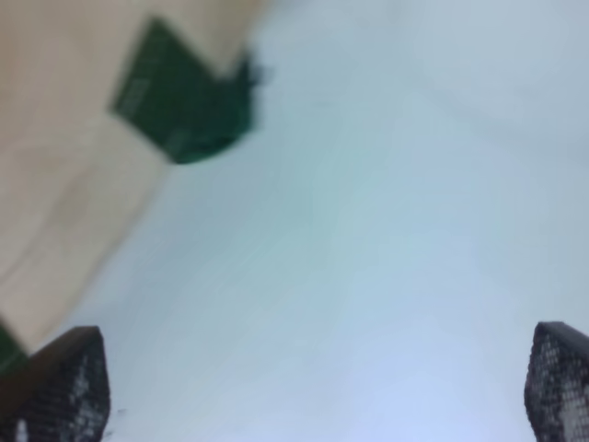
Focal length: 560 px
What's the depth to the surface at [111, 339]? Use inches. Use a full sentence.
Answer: Relative to the camera, the surface at [111, 339] sits at a depth of 10.1 in.
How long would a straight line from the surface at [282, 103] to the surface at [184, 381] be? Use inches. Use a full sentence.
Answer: The vector from the surface at [282, 103] to the surface at [184, 381] has a length of 5.2 in.
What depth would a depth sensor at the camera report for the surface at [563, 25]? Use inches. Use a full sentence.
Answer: The camera sees the surface at [563, 25] at a depth of 8.4 in.
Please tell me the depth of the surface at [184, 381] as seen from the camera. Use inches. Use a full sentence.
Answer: Looking through the camera, the surface at [184, 381] is about 10.0 in away.
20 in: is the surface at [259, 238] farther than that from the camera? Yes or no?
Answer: No.
